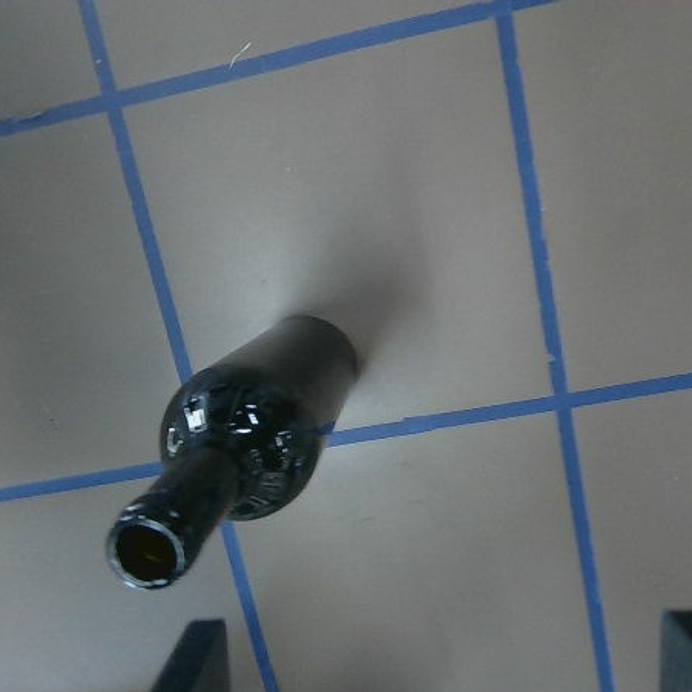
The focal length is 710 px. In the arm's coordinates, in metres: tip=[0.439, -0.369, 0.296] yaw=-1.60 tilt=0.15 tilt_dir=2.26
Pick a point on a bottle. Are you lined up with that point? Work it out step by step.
Bottle: at (249, 422)
Going straight down, the gripper lands at: (460, 368)
Error right in the picture ≈ -0.085 m
Error up in the picture ≈ 0.010 m, ignoring height (the point only appears below the landing spot because of the viewpoint)
Picture right, in the arm's axes = (cos(yaw), sin(yaw)) = (cos(-1.60), sin(-1.60)) = (-0.029, -1.000)
Picture up, in the arm's axes = (-sin(yaw), cos(yaw)) = (1.000, -0.029)
Move = error right · picture right + error up · picture up = -0.085 · (-0.029, -1.000) + 0.010 · (1.000, -0.029) = (0.012, 0.085) m
Goal = tip + move = (0.439, -0.369) + (0.012, 0.085) = (0.451, -0.284) m
Length of the move = √(0.012² + 0.085²) = 0.086 m
Lined up (within 0.02 m)? 0.086 ≥ 0.02, so no
